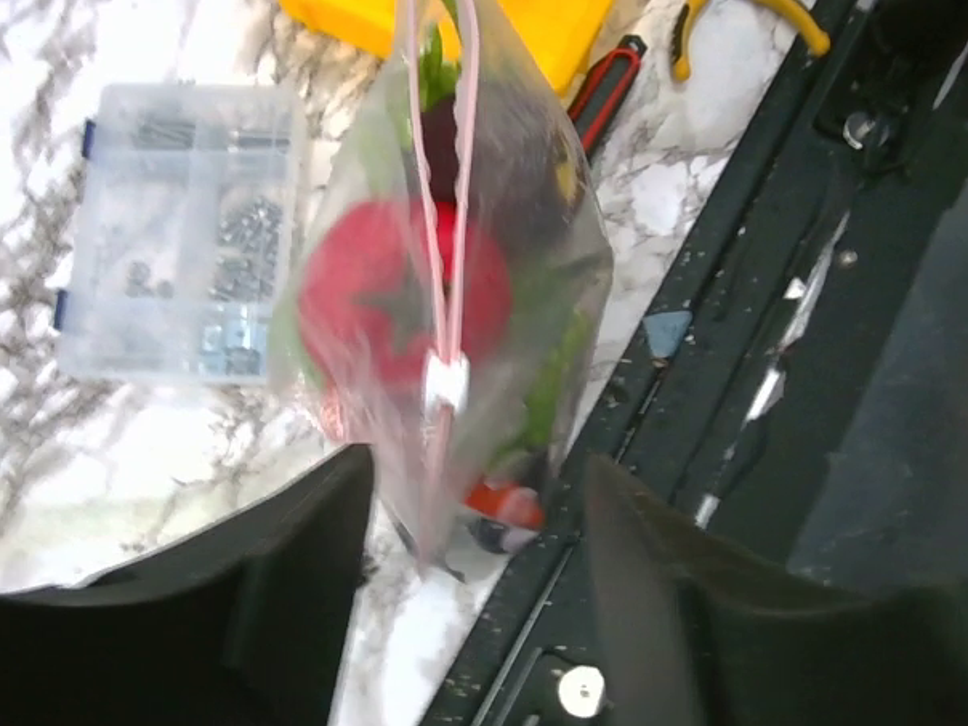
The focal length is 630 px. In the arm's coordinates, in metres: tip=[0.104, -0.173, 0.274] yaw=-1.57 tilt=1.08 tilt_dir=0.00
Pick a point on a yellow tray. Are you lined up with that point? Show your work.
Yellow tray: pixel (558, 28)
Going straight down, the gripper lands at: (493, 501)
Error right in the image ~ 0.046 m
Error up in the image ~ 0.328 m
Image right, in the arm's axes = (cos(yaw), sin(yaw)) = (cos(-1.57), sin(-1.57)) = (0.001, -1.000)
Image up, in the arm's axes = (-sin(yaw), cos(yaw)) = (1.000, 0.001)
Move = error right * image right + error up * image up = 0.046 * (0.001, -1.000) + 0.328 * (1.000, 0.001) = (0.328, -0.046) m
New position = tip + move = (0.104, -0.173) + (0.328, -0.046) = (0.432, -0.219) m
Distance to move = sqrt(0.328**2 + (-0.046)**2) = 0.331 m
Lined up (within 0.02 m)? 0.331 >= 0.02, so no
